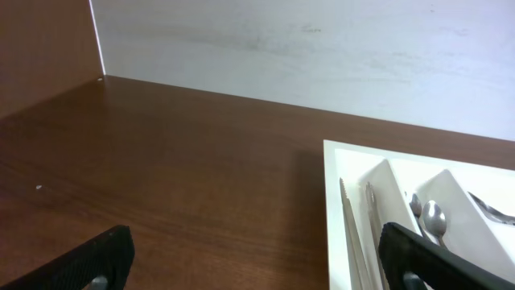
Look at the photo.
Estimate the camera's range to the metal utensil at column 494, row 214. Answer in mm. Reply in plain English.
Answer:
That's 338 mm.
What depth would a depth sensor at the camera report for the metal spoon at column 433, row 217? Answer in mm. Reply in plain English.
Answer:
The metal spoon at column 433, row 217 sits about 329 mm away.
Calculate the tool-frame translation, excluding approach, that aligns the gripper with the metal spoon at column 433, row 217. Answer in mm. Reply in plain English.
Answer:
In the gripper frame, pointing the fingers straight at the metal spoon at column 433, row 217 calls for a shift of 223 mm to the right and 154 mm down.
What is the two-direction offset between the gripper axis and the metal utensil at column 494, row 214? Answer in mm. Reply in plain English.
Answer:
Move 310 mm to the right and 158 mm down.
